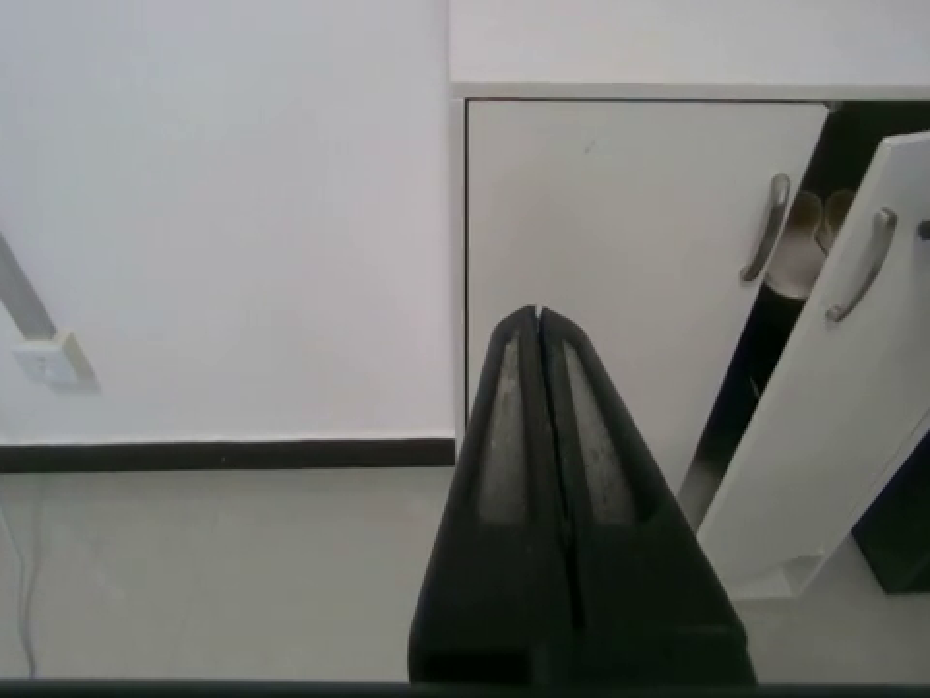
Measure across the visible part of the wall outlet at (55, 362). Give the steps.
Actual size ≈ 8.3 cm
Opposite edges: (23, 372), (81, 355)
Size in the image = √((81 − 23)² + (372 − 355)²) = 60 px
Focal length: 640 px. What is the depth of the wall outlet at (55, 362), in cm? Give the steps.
Depth = focal length × actual size ÷ size in the image = 640 × 8.3 ÷ 60 = 88.5 cm
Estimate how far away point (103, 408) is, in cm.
91.8
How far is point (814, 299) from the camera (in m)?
0.456
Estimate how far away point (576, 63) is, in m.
0.387
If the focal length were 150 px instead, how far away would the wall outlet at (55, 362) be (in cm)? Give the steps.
Depth = focal length × actual size ÷ size in the image = 150 × 8.3 ÷ 60 = 20.8 cm
